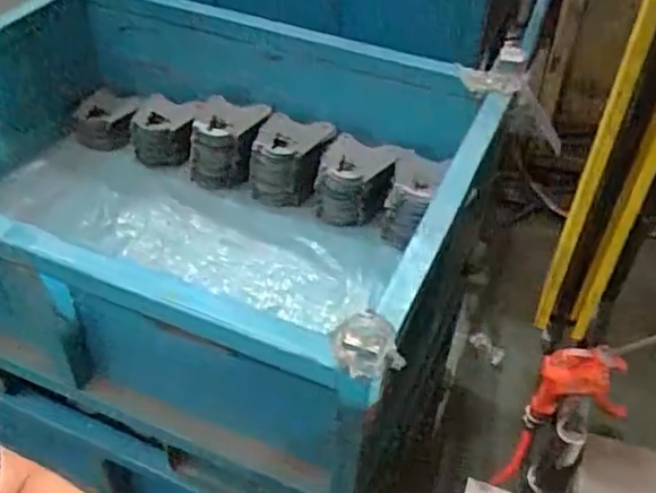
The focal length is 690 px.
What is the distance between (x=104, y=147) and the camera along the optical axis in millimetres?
1367

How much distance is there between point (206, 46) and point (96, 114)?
0.876ft

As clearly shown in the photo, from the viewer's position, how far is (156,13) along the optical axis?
1286 millimetres

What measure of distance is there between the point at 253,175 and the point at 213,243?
0.157 metres

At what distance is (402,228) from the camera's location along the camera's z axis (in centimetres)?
124.2

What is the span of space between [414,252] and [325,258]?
1.443 ft

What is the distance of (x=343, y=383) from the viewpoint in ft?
2.435

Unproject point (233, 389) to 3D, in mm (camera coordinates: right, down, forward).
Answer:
(-129, 195, 936)

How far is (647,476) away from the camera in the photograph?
618 mm

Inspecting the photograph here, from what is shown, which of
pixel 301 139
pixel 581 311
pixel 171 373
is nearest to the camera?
pixel 581 311

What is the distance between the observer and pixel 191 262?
1.231 m

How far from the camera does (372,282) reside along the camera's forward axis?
1.193 m

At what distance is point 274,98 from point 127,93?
296 mm

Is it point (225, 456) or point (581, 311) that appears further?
point (225, 456)

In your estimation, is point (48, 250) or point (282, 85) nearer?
point (48, 250)

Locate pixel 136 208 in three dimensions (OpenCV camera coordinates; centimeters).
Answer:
(-36.0, -7.1, 129.0)

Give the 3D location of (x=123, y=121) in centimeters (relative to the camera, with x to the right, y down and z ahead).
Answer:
(-40.2, -24.6, 135.3)

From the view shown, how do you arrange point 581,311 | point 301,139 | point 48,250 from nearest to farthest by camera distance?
1. point 581,311
2. point 48,250
3. point 301,139

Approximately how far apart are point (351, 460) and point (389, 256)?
0.418 meters

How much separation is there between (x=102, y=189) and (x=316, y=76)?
1.501 feet

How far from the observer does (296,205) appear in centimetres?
129.6

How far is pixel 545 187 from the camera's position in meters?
2.116

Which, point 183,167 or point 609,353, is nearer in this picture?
point 609,353
